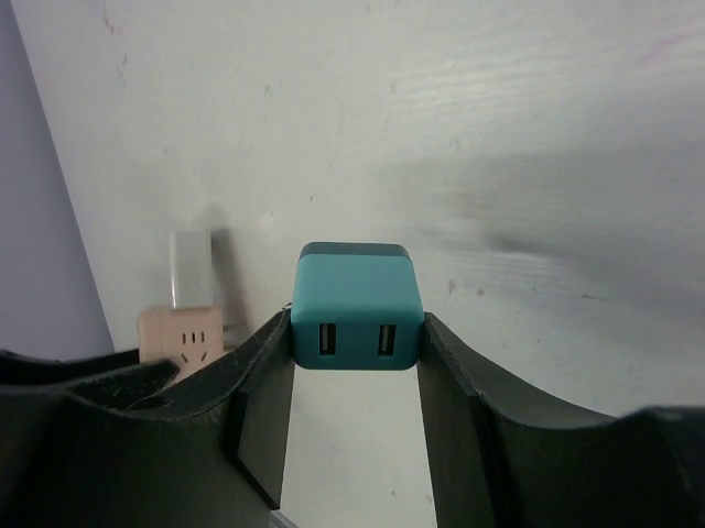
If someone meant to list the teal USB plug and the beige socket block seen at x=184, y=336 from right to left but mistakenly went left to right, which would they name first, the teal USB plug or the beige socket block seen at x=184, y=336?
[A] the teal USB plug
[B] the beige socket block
[B] the beige socket block

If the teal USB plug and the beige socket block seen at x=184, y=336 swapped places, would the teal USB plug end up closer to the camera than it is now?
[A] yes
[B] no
[B] no

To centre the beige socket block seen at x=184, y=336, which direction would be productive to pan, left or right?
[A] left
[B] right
[A] left

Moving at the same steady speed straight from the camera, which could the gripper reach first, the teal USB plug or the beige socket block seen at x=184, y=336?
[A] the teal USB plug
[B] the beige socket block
[A] the teal USB plug

